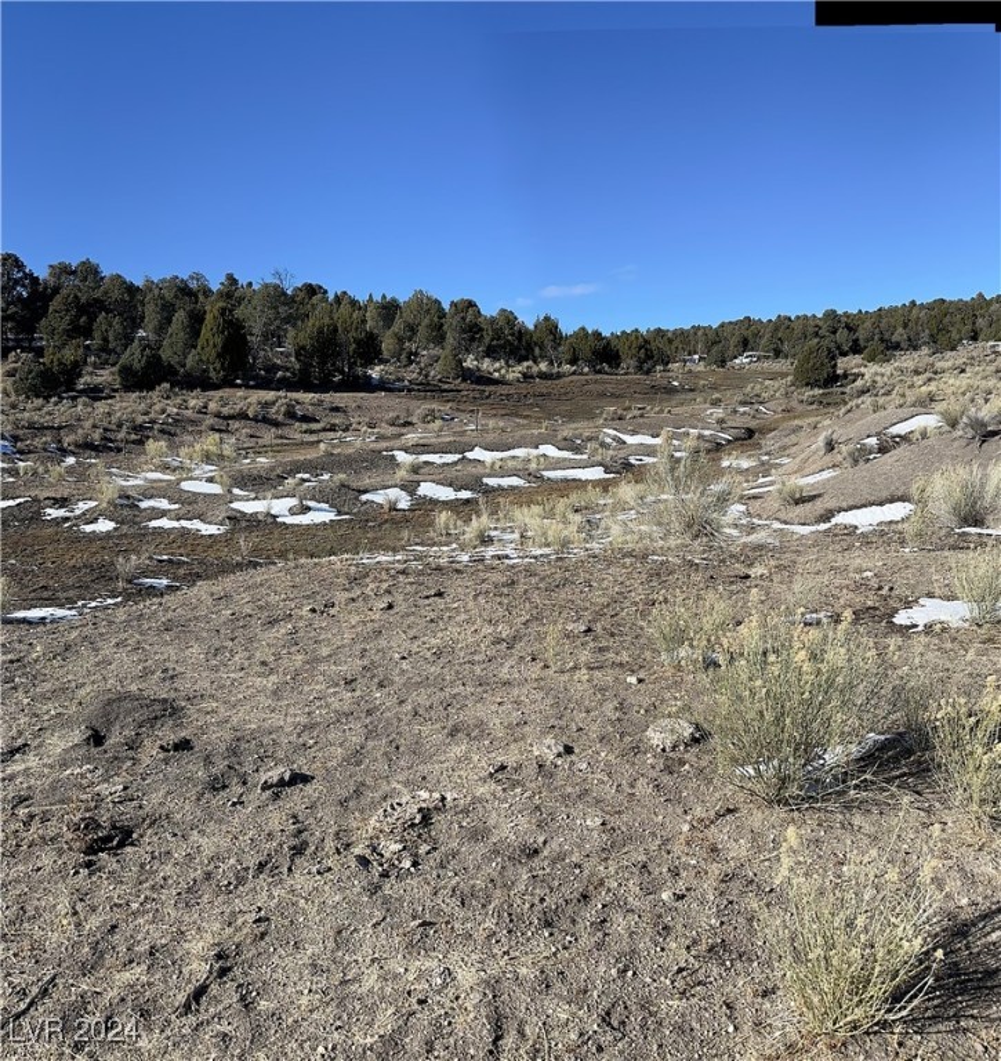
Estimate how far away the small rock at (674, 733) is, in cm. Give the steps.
Endpoints: (645, 739), (702, 729)
Real span ~ 31.1 cm
Span in the image = sqrt((702 - 645)**2 + (739 - 729)**2) = 58 px
Focal length ~ 730 px
Depth = focal length * real span / span in the image = 730 * 31.1 / 58 = 391.4 cm
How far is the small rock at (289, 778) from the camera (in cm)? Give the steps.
Endpoints: (258, 788), (313, 776)
Real span ~ 29.9 cm
Span in the image = sqrt((313 - 258)**2 + (788 - 776)**2) = 56 px
Depth = focal length * real span / span in the image = 730 * 29.9 / 56 = 389.8 cm
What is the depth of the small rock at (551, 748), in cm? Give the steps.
Endpoints: (533, 750), (574, 750)
Real span ~ 21.7 cm
Span in the image = 574 - 533 = 41 px
Depth = focal length * real span / span in the image = 730 * 21.7 / 41 = 386.4 cm
